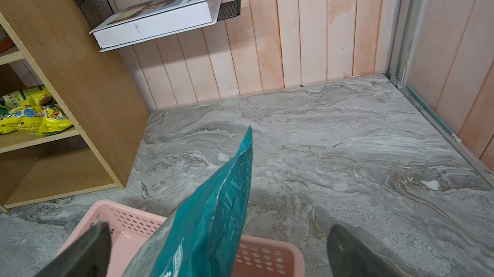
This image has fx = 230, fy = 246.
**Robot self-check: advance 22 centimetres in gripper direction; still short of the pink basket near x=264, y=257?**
Nope.

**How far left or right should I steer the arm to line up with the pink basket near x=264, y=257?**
Something like 5.9 centimetres to the right.

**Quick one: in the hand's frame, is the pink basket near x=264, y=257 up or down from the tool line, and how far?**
It's 21.2 centimetres down.

